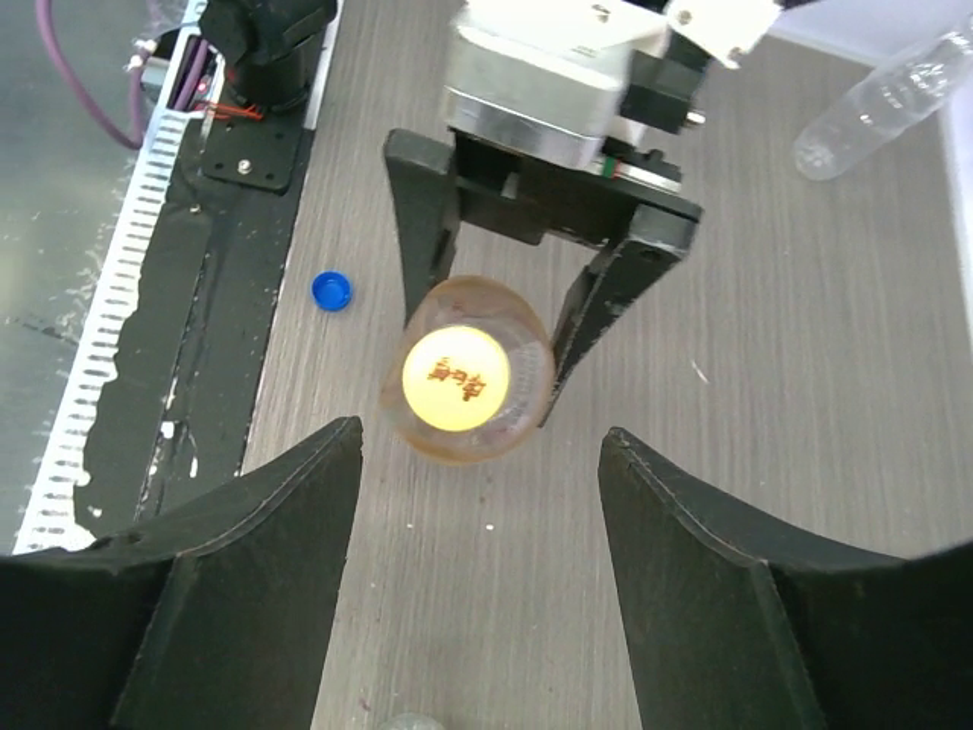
Prompt: How broad is the yellow cap at (x=458, y=368) (cm)?
Response: 3.0cm

Prompt: Looking at the picture, what's the actual width of the blue cap at (x=329, y=288) (cm)?
Response: 3.1cm

Prompt: What is the depth value of the blue cap at (x=329, y=288) (cm)?
Response: 47.7cm

Prompt: What's the depth of the yellow cap at (x=458, y=368) in this frame (cm)?
Response: 16.8cm

